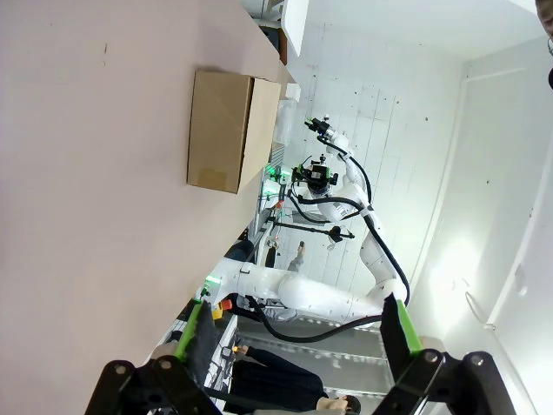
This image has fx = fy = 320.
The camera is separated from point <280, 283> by 39.8 inches.
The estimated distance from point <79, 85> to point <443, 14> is 107.5 inches.
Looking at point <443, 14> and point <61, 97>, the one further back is point <443, 14>.
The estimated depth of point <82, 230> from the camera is 10.2 inches.
